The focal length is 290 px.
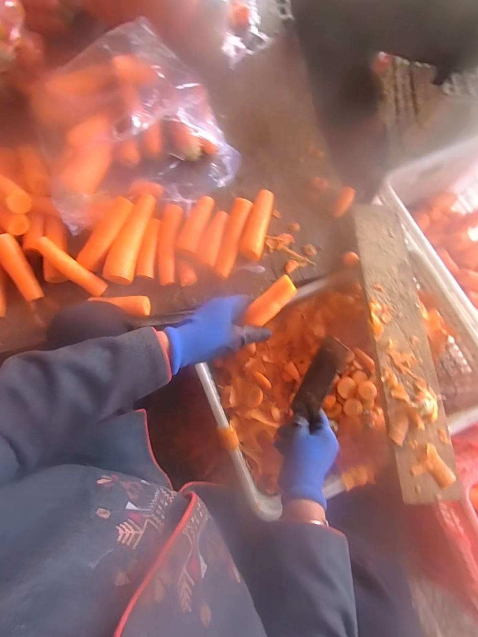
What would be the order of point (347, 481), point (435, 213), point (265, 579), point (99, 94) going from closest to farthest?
1. point (265, 579)
2. point (347, 481)
3. point (99, 94)
4. point (435, 213)

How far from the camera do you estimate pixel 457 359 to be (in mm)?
637

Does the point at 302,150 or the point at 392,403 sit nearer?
the point at 392,403

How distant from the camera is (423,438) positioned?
49.8 centimetres

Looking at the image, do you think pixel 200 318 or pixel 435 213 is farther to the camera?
pixel 435 213

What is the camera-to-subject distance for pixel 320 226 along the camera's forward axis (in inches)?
23.83

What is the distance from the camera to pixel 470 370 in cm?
61.1

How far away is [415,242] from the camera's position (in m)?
0.621

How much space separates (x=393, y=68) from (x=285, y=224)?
0.763 m

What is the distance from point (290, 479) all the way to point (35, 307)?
0.551m

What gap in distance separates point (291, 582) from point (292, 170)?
0.692 metres

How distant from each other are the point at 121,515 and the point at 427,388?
0.518 meters

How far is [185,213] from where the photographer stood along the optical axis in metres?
0.577

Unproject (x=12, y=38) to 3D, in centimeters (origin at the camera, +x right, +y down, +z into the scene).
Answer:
(-43.3, -53.6, 56.0)

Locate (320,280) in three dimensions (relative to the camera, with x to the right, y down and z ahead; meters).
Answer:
(0.169, -0.079, 0.606)

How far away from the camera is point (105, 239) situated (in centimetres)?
54.5

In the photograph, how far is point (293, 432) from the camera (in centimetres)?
43.9

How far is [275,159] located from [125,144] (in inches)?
12.11

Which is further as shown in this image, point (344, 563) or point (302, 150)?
point (302, 150)

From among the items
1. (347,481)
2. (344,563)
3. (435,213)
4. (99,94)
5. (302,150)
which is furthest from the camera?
(435,213)

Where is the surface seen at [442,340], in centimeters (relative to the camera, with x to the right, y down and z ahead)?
(41.9, 4.6, 60.2)

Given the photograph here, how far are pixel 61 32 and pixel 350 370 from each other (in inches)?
38.99

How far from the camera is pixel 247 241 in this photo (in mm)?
571
